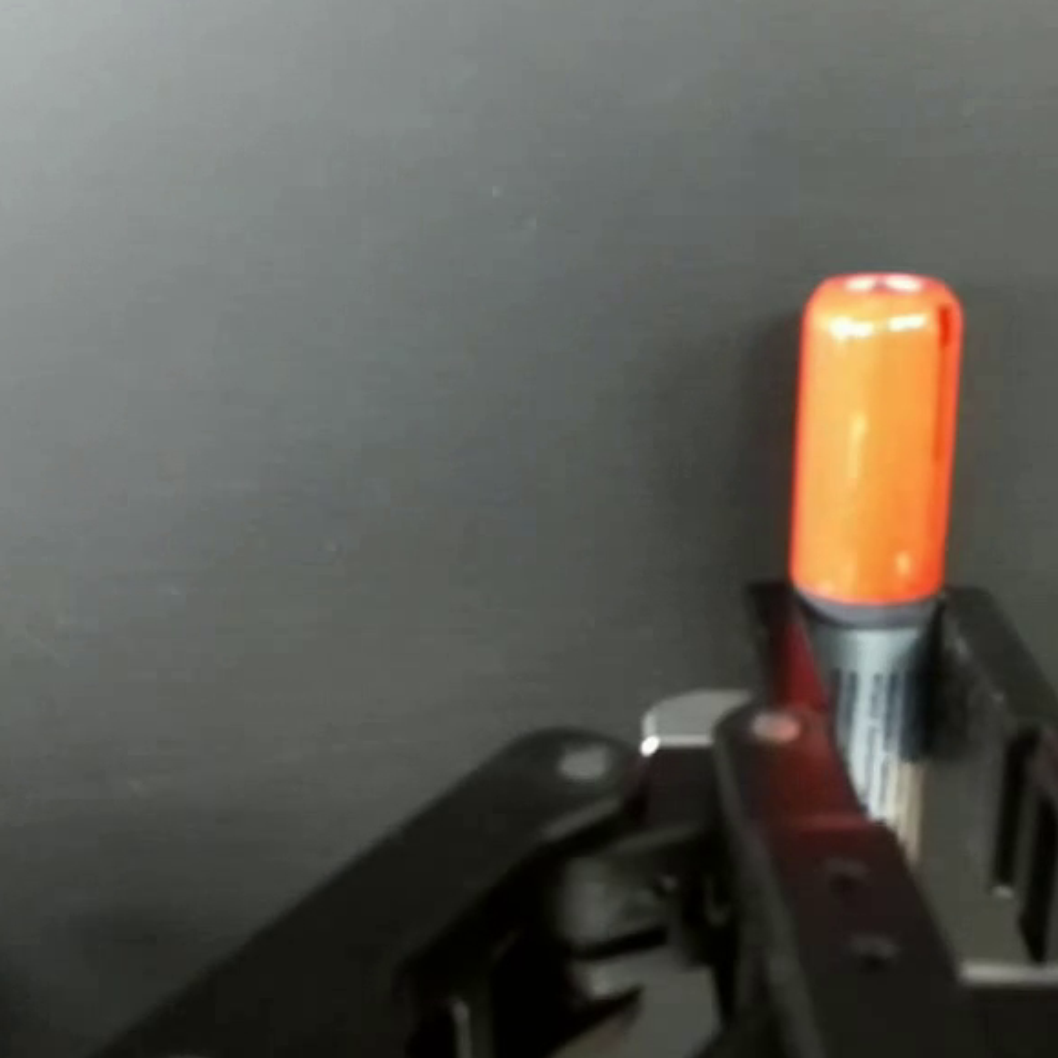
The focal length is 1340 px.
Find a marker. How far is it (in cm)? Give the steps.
Location: (880, 318)
Endpoints: (790, 551), (944, 562)
Span in the image = √((944 - 790)² + (562 - 551)²) = 154 px
Physical span ≈ 1.8 cm
Distance = focal length · physical span / span in the image = 1340 · 1.8 / 154 = 15.7 cm
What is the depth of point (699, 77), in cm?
16.2
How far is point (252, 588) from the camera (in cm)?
18.4
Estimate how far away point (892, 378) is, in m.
0.151
